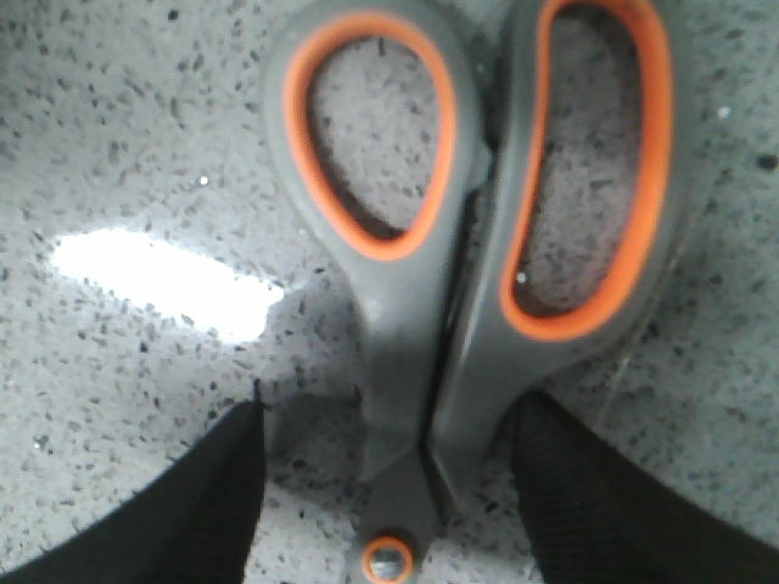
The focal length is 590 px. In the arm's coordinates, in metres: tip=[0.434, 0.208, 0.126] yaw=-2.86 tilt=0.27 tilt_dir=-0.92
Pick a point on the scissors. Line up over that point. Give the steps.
Scissors: pixel (453, 359)
Where the gripper would land: (397, 440)
Gap right in the image ≈ 0.011 m
Gap up in the image ≈ 0.017 m
Image right, in the arm's axes = (cos(yaw), sin(yaw)) = (cos(-2.86), sin(-2.86)) = (-0.961, -0.278)
Image up, in the arm's axes = (-sin(yaw), cos(yaw)) = (0.278, -0.961)
Move = gap right × image right + gap up × image up = 0.011 × (-0.961, -0.278) + 0.017 × (0.278, -0.961) = (-0.006, -0.019) m
New position = tip + move = (0.434, 0.208) + (-0.006, -0.019) = (0.428, 0.189) m
Length of the move = √((-0.006)² + (-0.019)²) = 0.01992 m
Already lined up (within 0.02 m)? 0.01992 < 0.02, so yes
